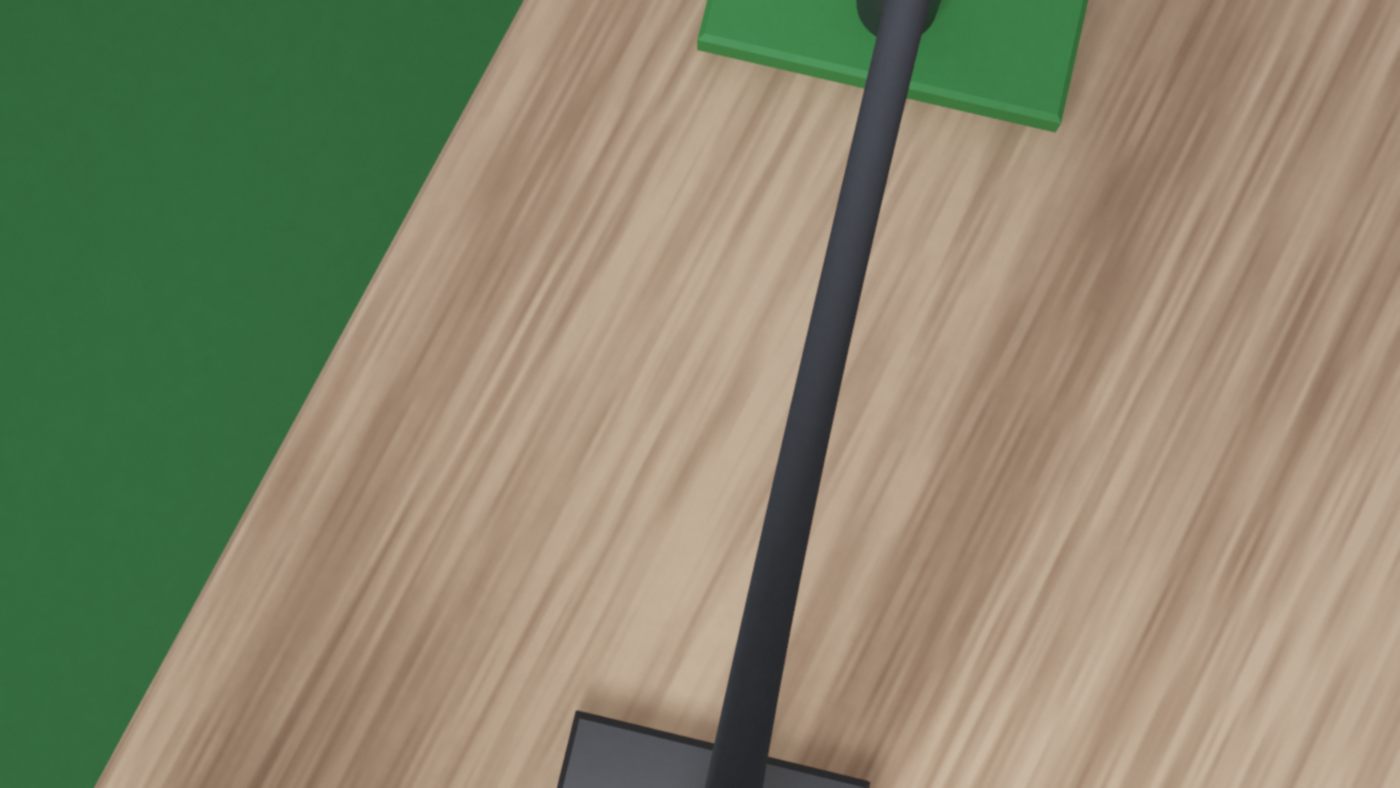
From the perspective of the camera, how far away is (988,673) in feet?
2.123

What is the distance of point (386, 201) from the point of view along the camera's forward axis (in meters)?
1.617

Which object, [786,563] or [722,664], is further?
[722,664]

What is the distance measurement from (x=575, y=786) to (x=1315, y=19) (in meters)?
0.348

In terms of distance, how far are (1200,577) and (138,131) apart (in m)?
1.179

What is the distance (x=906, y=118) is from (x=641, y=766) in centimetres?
22.7

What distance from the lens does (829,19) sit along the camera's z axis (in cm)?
66.2

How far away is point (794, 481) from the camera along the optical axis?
45.0cm

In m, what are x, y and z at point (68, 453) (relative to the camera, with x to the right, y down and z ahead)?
(-0.492, 0.046, 1.589)

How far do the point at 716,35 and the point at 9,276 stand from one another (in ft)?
3.595

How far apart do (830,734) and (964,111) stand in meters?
0.207

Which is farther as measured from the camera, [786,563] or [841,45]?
[841,45]

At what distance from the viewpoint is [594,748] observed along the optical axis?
2.065ft

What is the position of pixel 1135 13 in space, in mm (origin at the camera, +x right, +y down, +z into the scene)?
(145, -126, 678)

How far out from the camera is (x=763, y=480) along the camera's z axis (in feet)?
2.153

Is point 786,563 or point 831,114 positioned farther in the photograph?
point 831,114

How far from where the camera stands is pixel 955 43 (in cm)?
66.1

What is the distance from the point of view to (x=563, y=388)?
661mm

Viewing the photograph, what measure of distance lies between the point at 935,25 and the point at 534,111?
134 millimetres

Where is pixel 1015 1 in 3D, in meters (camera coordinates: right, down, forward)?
(0.102, -0.127, 0.663)

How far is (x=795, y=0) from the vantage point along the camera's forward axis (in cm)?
66.3
